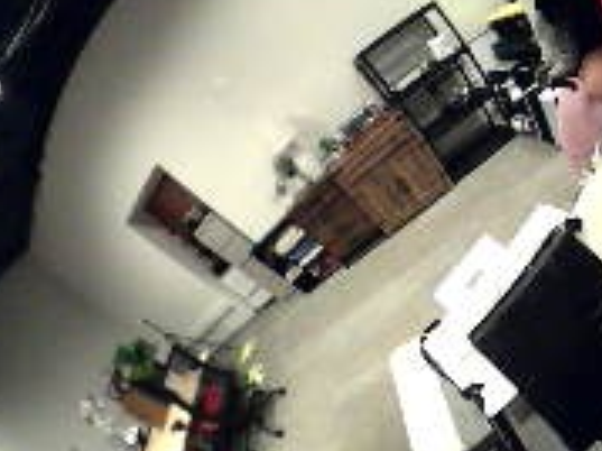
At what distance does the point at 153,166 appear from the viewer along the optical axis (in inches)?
100.35

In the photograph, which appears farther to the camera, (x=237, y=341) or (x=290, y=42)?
(x=237, y=341)

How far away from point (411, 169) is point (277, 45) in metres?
1.61

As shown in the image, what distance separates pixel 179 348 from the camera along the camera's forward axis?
5.789 ft

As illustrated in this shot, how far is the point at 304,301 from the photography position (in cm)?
279.9

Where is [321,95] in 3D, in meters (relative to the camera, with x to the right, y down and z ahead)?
(0.144, -1.165, 2.173)

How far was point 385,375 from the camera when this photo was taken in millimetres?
1321

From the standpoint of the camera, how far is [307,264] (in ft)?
9.01

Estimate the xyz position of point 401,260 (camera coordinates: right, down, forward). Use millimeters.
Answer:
(817, 280, 1943)

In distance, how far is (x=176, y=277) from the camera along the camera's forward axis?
321.5 cm

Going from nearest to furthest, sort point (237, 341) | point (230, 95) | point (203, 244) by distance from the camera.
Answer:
point (230, 95), point (203, 244), point (237, 341)

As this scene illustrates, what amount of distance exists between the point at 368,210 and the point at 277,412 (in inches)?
76.98

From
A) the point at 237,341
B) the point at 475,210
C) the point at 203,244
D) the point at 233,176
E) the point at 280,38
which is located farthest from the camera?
the point at 237,341

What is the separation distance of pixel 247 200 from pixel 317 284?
1204 millimetres

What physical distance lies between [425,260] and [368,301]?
22.31 inches

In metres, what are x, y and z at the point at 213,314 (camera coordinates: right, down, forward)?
(-1.293, 1.238, 3.483)

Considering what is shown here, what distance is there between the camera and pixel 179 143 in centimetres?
242.8

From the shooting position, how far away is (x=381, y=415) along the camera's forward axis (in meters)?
1.13

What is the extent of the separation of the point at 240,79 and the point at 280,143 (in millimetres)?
698

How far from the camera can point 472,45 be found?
1846 millimetres

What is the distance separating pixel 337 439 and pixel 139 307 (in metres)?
3.60

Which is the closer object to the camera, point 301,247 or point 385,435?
point 385,435

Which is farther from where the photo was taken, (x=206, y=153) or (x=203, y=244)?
(x=203, y=244)
